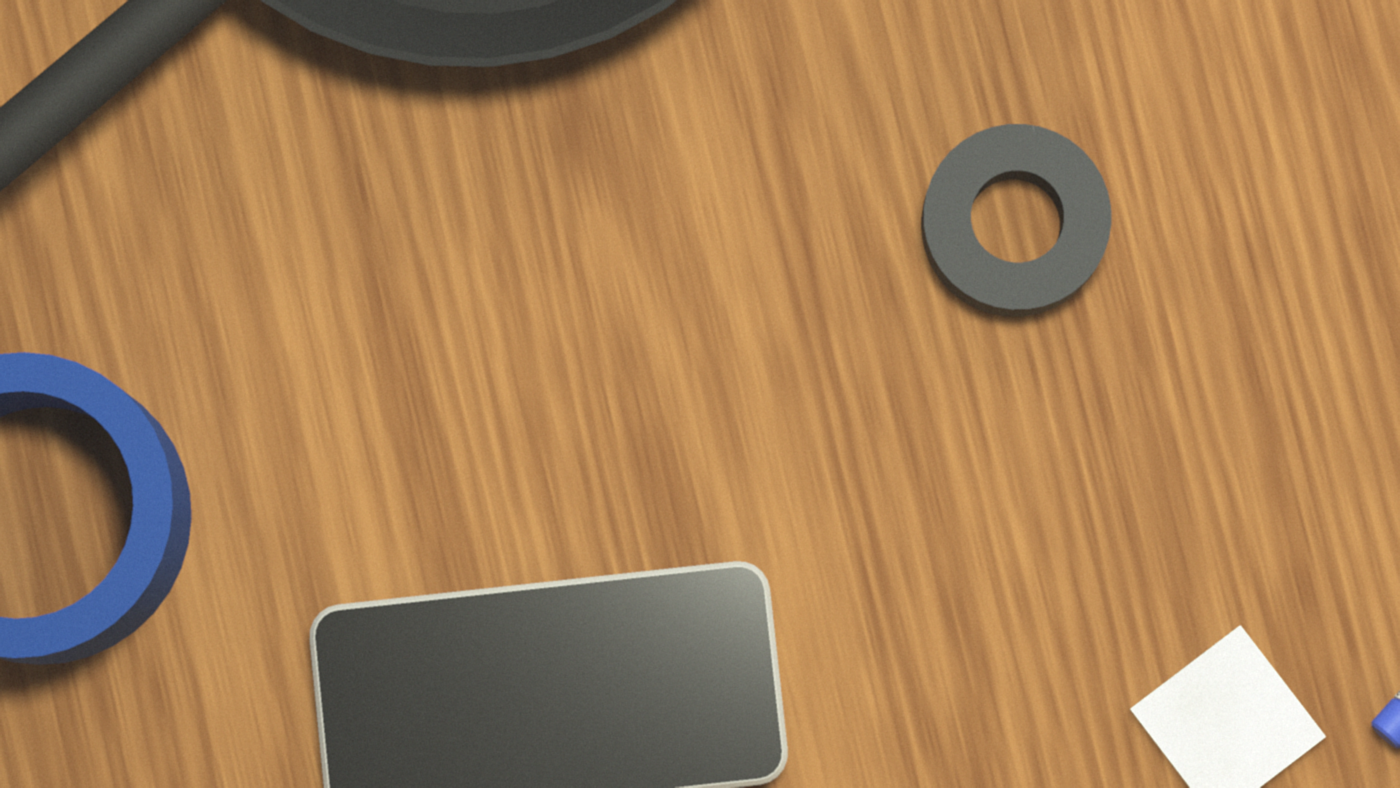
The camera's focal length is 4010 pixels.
The depth of the phone at (555, 685) is 1.37 meters.
The depth of the point at (718, 749) is 1.36 meters.
The depth of the tile at (1227, 718) is 1.37 meters.
The depth of the point at (434, 769) is 1.36 meters.
The depth of the point at (649, 37) is 1.40 meters.
